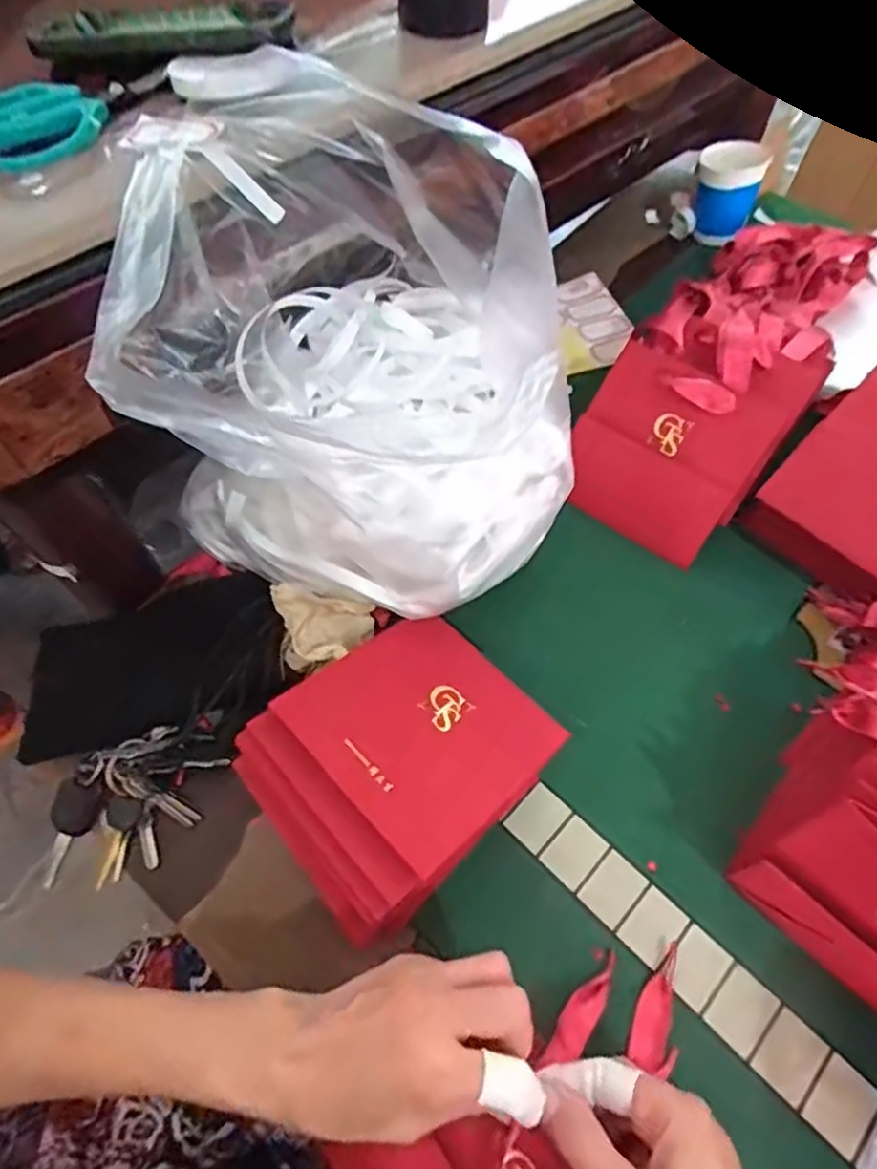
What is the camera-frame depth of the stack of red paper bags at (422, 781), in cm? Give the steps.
Edge pixels: (487, 660), (296, 862)
Physical size across the view ≈ 17.7 cm
Apparent size = √((487 − 296)² + (862 − 660)²) = 278 px
Focal length ≈ 660 px
Distance from the camera = focal length × physical size ÷ apparent size = 660 × 17.7 ÷ 278 = 42.0 cm
